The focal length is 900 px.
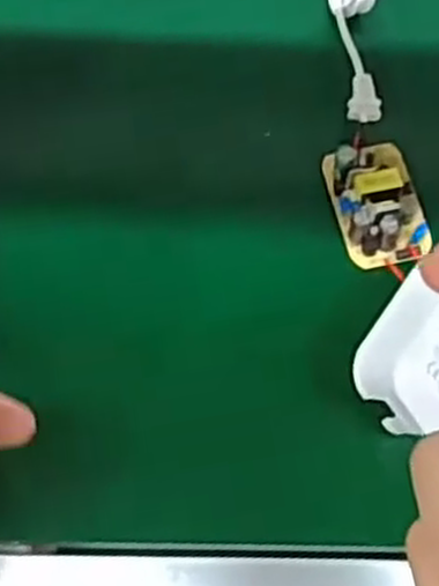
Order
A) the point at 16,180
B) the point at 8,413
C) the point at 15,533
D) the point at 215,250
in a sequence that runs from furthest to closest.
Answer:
the point at 16,180
the point at 215,250
the point at 15,533
the point at 8,413

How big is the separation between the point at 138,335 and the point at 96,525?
0.086 metres

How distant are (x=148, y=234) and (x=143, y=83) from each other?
137mm

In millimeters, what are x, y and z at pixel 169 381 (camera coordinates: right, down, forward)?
(-24, 41, 429)

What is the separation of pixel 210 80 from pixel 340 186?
15.9 cm

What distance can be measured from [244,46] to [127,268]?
0.176 m

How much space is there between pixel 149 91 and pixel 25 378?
0.206 meters

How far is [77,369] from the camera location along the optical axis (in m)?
0.424

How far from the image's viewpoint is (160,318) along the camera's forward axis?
17.10 inches

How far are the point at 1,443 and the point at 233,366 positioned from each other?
0.153 m

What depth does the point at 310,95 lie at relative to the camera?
20.89 inches

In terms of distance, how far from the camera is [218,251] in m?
0.445

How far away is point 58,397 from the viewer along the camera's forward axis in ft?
1.377

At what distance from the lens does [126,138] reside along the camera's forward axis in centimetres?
54.0

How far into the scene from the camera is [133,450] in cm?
42.2

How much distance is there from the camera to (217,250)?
445 mm

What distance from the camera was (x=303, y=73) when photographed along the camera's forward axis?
52.9cm

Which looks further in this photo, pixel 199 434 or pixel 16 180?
pixel 16 180

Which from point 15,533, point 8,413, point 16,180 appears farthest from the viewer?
point 16,180

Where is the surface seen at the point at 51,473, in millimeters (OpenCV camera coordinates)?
(-75, 80, 413)

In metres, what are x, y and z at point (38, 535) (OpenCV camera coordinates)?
(-0.079, 0.104, 0.405)

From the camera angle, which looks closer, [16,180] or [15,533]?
[15,533]

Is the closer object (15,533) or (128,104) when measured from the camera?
(15,533)
